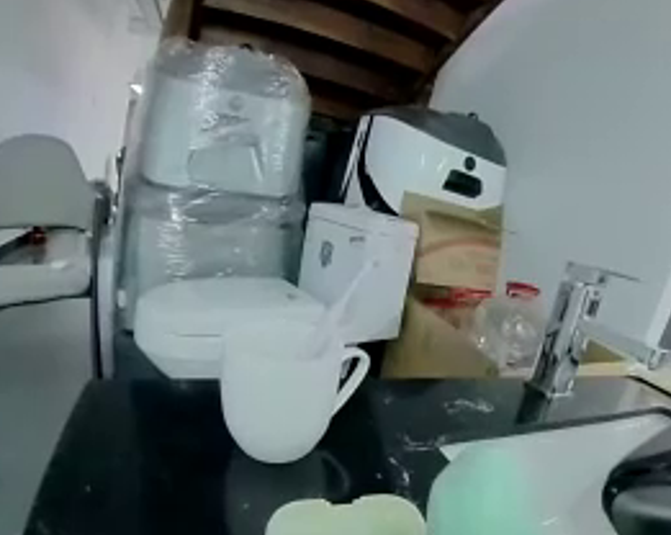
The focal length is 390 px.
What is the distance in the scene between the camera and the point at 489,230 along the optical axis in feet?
3.932

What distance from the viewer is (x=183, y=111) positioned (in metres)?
1.199

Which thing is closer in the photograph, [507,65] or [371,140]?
[371,140]

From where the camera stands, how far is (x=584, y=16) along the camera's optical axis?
1259 millimetres

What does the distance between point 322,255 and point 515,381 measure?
31.21 inches

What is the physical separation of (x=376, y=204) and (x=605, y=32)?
42.07 inches

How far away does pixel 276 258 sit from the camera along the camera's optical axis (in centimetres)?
136.1

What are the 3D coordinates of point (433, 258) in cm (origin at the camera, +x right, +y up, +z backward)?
(28.1, 3.3, -114.3)

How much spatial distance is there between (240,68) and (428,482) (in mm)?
1275

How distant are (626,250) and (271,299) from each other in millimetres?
1050

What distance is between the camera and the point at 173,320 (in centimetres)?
90.7

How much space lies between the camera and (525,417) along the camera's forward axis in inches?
14.14

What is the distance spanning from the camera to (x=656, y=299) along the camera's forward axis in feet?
2.868

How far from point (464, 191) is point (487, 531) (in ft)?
4.694

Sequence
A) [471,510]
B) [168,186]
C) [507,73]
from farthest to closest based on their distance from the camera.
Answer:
1. [507,73]
2. [168,186]
3. [471,510]

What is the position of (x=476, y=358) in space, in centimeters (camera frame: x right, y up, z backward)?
(31.0, -20.0, -81.6)

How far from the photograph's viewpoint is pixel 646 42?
1008 millimetres

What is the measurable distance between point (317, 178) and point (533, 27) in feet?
3.901

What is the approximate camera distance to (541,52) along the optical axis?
145.5 centimetres

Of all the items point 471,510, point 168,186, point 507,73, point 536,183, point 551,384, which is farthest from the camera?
point 507,73

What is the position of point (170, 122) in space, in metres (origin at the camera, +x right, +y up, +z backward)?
(-0.486, 0.424, -1.196)

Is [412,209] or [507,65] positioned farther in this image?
[507,65]

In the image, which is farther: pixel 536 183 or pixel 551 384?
pixel 536 183
